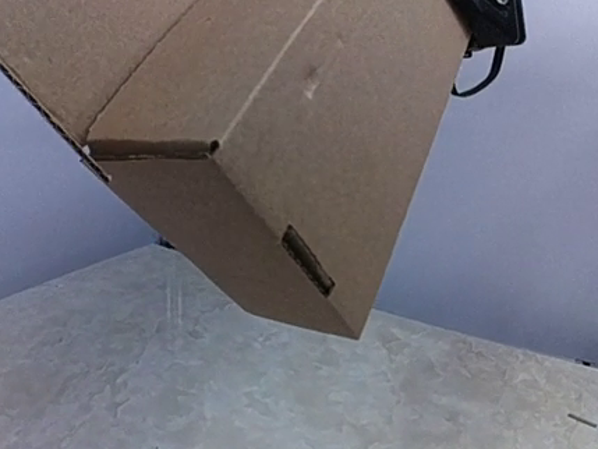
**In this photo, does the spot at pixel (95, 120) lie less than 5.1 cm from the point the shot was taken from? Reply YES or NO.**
NO

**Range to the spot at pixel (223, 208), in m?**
0.11 m

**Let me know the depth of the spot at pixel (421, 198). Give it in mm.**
603 mm

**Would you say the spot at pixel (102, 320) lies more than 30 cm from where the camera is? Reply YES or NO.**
YES

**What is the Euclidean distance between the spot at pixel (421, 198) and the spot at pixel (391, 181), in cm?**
46 cm

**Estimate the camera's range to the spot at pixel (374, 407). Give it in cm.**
40 cm

